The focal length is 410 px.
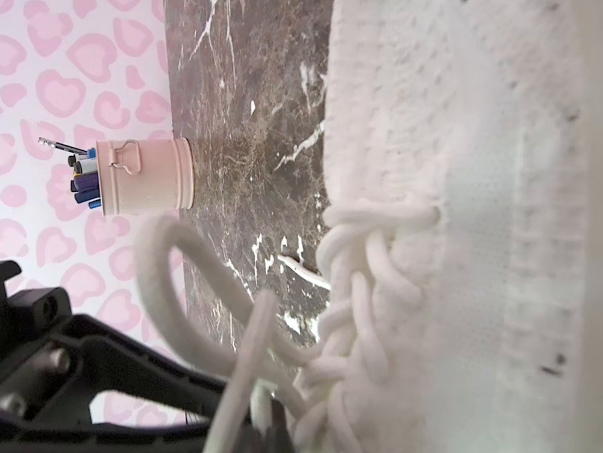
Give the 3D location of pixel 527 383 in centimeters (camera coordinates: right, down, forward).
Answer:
(4.7, 3.1, 9.1)

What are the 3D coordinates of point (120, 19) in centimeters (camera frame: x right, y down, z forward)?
(-30.4, -32.4, 64.5)

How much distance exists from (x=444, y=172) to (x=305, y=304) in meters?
0.167

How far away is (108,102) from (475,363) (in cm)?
70.1

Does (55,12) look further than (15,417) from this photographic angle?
Yes

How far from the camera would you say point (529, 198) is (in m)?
0.087

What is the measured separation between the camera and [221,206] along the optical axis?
408 mm

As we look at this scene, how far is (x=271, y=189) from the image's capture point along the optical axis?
286mm

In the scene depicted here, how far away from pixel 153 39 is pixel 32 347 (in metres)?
0.672

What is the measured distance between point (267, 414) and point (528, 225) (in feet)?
0.235

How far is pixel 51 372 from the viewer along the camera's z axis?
116mm

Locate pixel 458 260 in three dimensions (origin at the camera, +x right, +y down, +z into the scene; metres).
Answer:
(0.036, 0.007, 0.098)

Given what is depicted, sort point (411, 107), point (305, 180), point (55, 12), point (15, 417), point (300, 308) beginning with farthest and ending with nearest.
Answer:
point (55, 12), point (300, 308), point (305, 180), point (411, 107), point (15, 417)

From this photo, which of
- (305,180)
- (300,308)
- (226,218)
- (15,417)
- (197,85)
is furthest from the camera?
(197,85)

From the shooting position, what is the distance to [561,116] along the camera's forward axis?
0.082 m

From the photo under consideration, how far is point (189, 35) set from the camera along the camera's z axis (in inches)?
18.46

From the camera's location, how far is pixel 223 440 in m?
0.088

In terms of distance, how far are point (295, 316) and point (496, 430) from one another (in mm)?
180

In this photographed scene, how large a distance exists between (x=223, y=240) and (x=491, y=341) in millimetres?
343

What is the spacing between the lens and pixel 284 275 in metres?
0.280

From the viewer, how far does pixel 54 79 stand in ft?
2.005

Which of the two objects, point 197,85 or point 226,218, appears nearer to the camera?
point 226,218

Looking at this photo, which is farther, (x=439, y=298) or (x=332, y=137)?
(x=332, y=137)
